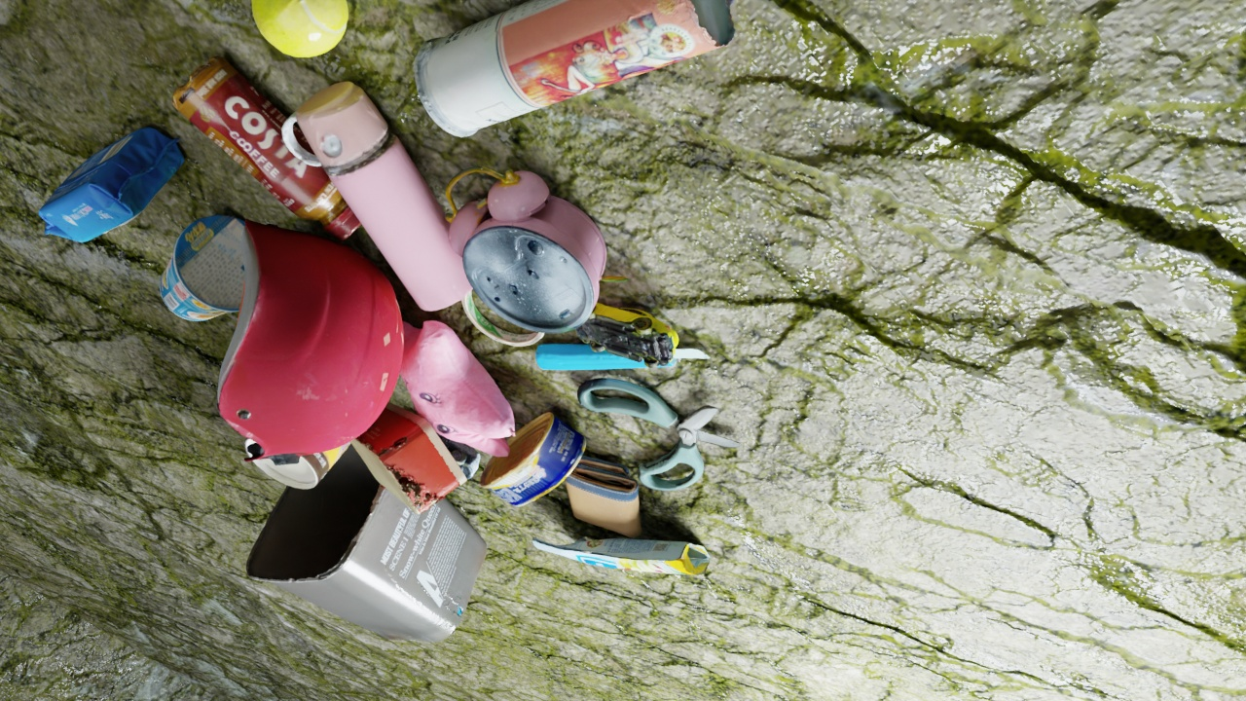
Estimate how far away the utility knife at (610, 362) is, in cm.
83.7
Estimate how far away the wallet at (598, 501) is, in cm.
100.3
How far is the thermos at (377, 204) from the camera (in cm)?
75.7
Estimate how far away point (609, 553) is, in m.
1.031
